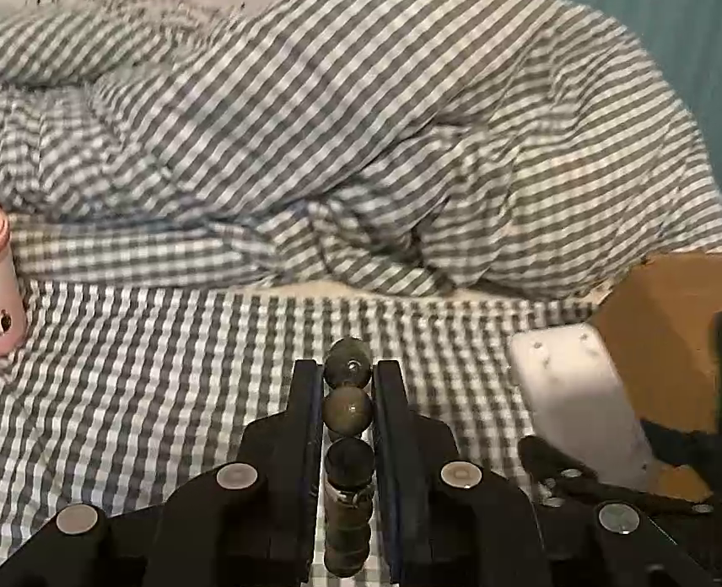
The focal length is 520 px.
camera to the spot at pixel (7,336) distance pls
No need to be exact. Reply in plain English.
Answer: I'd say 43 cm.
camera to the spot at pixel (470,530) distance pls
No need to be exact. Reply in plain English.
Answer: I'd say 7 cm.
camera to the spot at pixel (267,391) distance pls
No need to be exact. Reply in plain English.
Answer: I'd say 45 cm.
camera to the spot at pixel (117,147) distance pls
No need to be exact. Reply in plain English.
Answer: I'd say 45 cm.
